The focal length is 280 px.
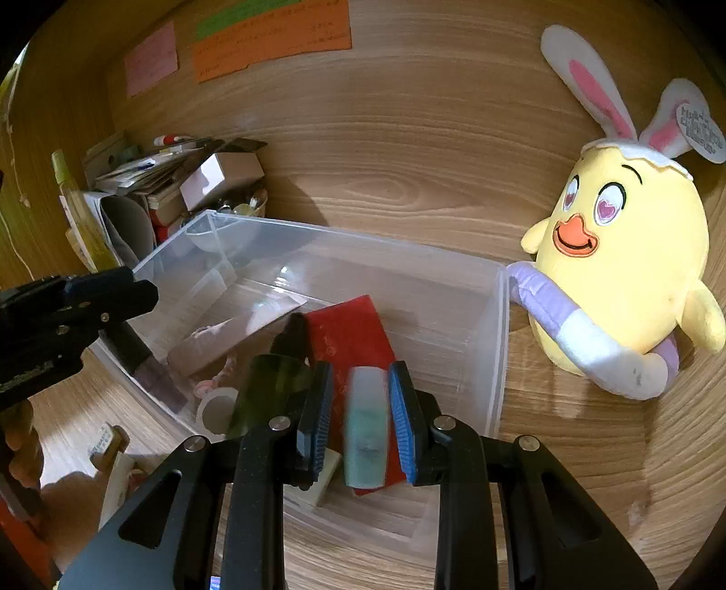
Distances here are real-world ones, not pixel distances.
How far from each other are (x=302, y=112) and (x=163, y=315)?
0.237m

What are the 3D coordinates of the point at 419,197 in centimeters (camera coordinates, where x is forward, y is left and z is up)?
(26.7, -6.2, 10.6)

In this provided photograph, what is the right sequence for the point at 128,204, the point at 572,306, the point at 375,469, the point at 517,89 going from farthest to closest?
the point at 128,204, the point at 517,89, the point at 572,306, the point at 375,469

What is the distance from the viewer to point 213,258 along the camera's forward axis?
0.816ft

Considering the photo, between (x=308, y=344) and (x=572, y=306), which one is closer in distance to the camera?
(x=572, y=306)

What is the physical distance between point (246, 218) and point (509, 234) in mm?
253

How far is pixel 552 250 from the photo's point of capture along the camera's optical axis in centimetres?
15.7

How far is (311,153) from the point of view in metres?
0.268

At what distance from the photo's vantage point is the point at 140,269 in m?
0.173

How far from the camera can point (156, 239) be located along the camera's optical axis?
0.912 feet

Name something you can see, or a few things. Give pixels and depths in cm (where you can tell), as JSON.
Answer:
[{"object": "clear plastic bin", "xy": [495, 326]}, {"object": "dark green bottle", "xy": [272, 390], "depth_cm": 12.8}, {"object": "red packet", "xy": [350, 326], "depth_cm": 18.5}, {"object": "small pale-green bar", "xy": [365, 431]}]

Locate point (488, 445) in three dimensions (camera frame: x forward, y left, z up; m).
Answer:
(0.069, -0.039, -0.043)

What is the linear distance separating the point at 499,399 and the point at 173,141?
1.438ft

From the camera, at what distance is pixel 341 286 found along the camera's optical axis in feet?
0.726

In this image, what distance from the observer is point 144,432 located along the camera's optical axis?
15.4cm

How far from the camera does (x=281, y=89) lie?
0.728 ft

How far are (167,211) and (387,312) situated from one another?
27.4 centimetres

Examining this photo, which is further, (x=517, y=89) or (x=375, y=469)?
(x=517, y=89)
